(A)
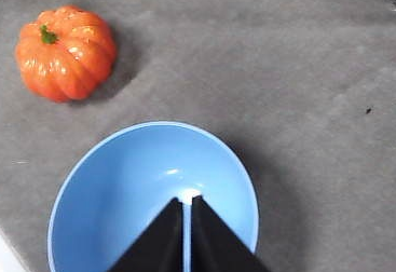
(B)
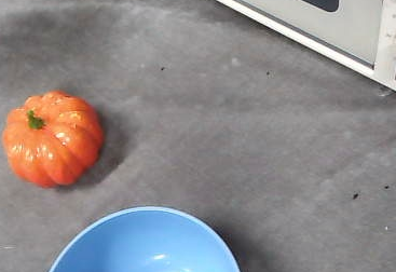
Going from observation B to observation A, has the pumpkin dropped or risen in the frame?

risen

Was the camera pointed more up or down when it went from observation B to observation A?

down

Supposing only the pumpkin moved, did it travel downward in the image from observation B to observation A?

no

